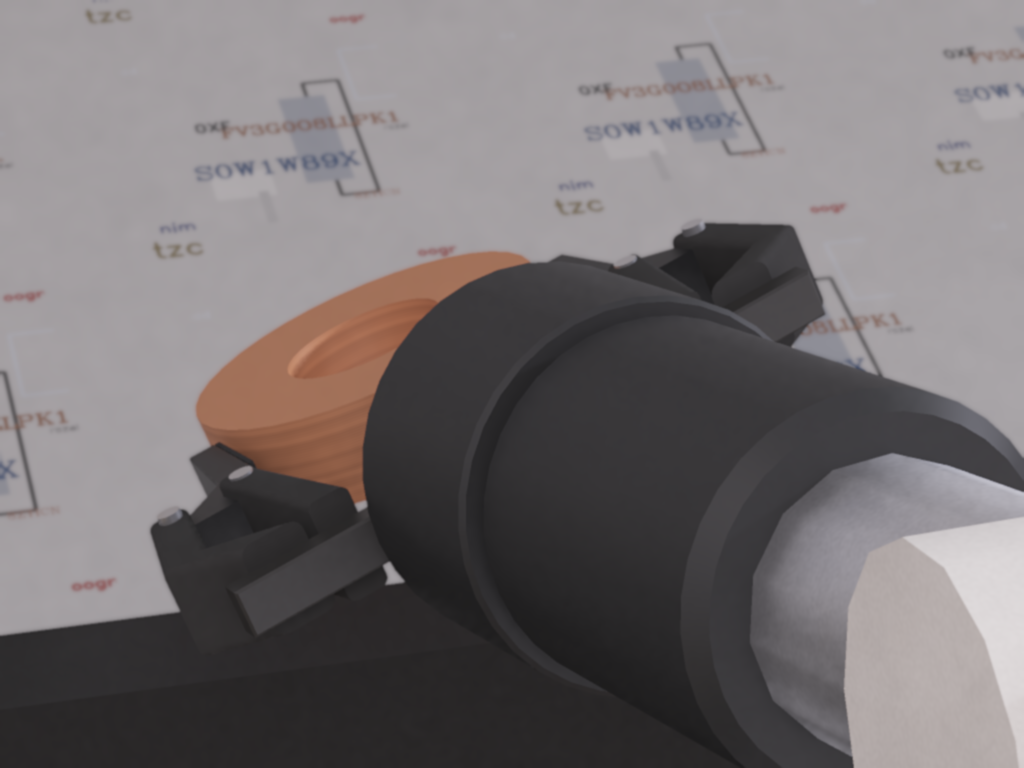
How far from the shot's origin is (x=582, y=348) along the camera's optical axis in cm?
55.8

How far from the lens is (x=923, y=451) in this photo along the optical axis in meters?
0.501

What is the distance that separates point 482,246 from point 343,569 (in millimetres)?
1775

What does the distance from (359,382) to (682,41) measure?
1939 millimetres

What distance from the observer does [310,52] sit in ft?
8.317

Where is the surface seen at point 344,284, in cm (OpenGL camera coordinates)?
(-11.0, 6.6, -233.5)

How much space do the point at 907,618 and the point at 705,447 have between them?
0.077 meters

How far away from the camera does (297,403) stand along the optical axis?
0.662 m

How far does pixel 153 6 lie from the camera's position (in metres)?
2.567

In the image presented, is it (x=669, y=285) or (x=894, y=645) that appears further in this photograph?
(x=669, y=285)

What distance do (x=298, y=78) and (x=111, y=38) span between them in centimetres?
14.0

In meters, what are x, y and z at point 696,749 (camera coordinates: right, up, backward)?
(0.038, -0.075, -0.730)

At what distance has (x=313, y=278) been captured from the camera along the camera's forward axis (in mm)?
2337

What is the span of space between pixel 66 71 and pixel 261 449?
1.871 m

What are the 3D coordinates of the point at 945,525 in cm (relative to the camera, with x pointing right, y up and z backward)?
(5.7, -1.9, -46.4)

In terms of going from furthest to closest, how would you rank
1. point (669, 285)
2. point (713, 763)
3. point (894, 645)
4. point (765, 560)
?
point (713, 763) → point (669, 285) → point (765, 560) → point (894, 645)

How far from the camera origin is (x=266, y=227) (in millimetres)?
2376

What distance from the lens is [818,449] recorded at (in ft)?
1.621

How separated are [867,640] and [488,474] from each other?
0.408 ft

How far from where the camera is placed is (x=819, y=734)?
495mm

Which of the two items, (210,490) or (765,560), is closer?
(765,560)

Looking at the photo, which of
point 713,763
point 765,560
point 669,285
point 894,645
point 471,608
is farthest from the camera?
point 713,763

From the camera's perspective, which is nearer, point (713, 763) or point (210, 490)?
point (210, 490)
